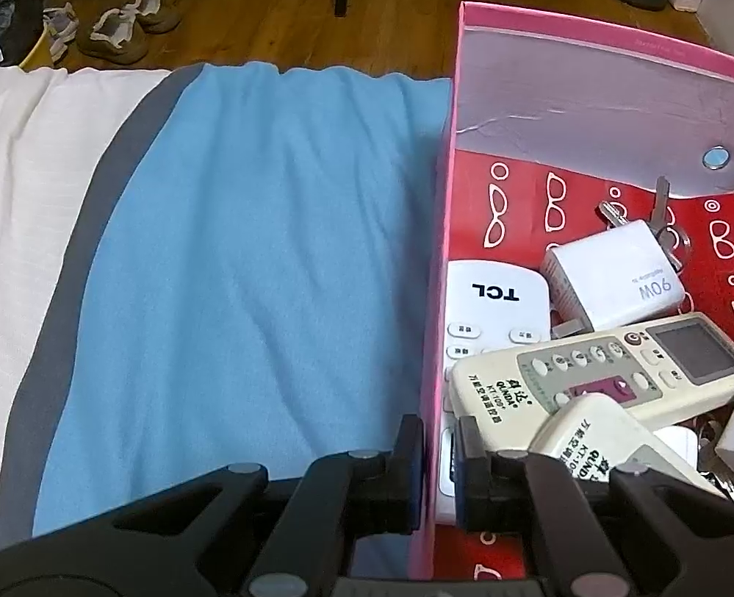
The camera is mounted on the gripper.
Please tell me the depth of the white TCL remote as seen from the camera.
9.8 inches.
What is the distance between the camera and the spot at (261, 428)?
9.6 inches.
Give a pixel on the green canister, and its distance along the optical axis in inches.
Not in the image.
